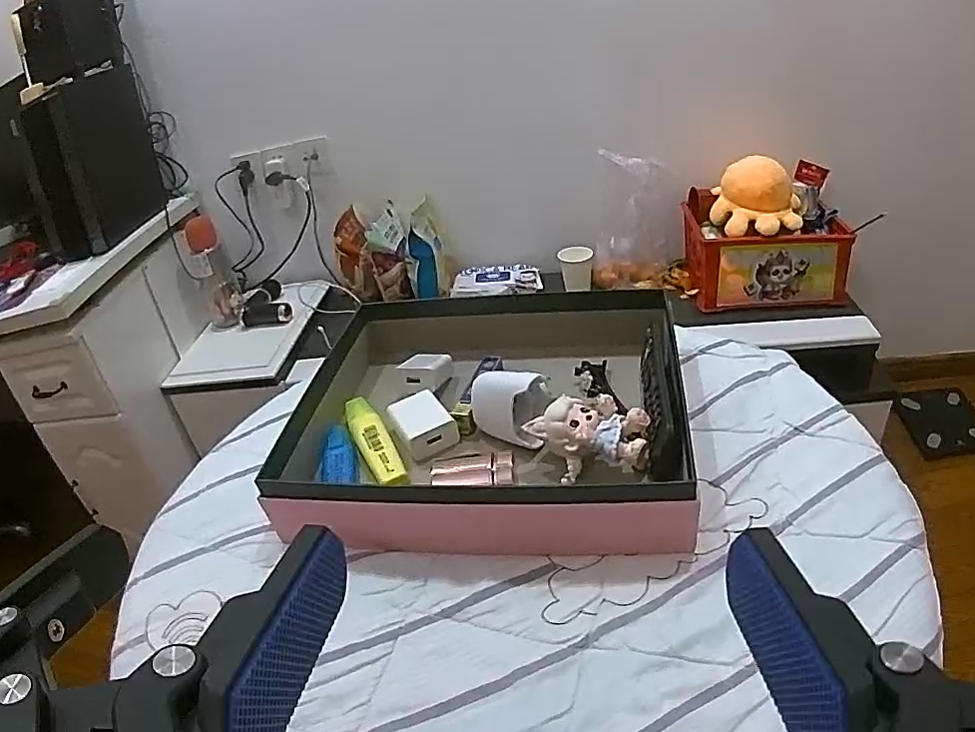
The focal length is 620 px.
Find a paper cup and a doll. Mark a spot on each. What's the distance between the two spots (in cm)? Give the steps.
Paper cup: pixel (574, 259), depth: about 127.8 cm
Doll: pixel (580, 430), depth: about 40.2 cm
Difference in the image plane: about 29.0 cm
Depth difference = 127.8 - 40.2 = 87.6 cm
Total distance = sqrt(difference in the image plane^2 + depth difference^2) = sqrt(29.0^2 + 87.6^2) = 92.3 cm
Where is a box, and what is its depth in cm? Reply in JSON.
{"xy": [613, 511], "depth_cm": 35.0}
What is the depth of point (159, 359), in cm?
115.6
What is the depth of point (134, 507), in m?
1.168
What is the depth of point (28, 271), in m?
1.042
